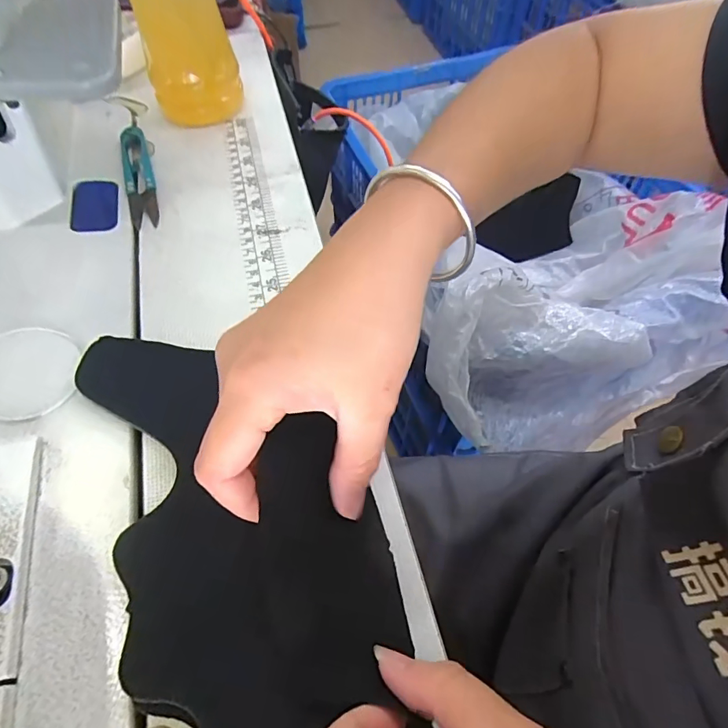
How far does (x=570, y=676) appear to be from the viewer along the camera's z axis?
267mm

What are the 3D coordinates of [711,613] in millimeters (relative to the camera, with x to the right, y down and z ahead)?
(170, 122, 223)

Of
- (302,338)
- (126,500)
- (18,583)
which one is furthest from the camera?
(126,500)

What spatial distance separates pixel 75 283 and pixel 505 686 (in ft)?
1.259

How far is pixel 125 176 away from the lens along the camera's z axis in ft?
1.069

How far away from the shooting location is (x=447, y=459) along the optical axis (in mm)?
438

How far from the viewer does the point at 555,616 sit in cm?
29.8

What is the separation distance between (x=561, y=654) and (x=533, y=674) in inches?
1.20

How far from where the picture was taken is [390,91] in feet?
2.558

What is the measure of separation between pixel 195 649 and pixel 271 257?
21.4cm

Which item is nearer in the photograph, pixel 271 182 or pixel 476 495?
pixel 271 182

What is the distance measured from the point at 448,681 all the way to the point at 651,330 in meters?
0.430

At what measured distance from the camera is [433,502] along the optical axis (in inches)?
14.80

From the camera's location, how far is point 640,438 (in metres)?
0.254

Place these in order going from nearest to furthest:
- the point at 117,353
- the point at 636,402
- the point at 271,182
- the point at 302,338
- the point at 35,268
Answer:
the point at 302,338, the point at 117,353, the point at 35,268, the point at 271,182, the point at 636,402

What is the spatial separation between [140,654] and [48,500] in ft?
0.267

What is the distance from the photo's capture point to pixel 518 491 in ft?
1.267

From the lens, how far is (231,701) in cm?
16.4

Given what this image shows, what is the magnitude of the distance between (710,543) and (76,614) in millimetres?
301

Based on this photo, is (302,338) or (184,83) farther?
(184,83)

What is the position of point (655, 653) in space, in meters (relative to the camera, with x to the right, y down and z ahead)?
(0.149, 0.148, 0.232)

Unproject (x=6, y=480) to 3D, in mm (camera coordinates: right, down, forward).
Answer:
(-155, 51, 197)

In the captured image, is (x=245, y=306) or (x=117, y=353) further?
(x=245, y=306)
